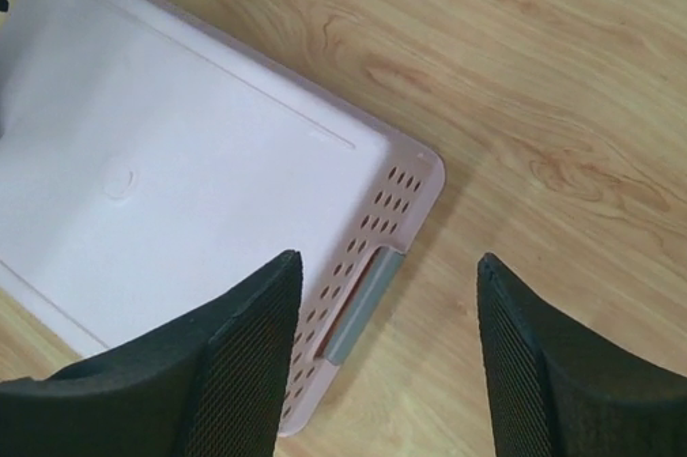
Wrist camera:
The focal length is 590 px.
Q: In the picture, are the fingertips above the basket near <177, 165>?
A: no
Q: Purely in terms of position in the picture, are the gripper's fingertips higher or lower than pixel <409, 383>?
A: higher
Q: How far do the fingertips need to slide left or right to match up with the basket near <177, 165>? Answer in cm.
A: 12.2 left
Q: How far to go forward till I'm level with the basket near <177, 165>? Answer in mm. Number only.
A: 135
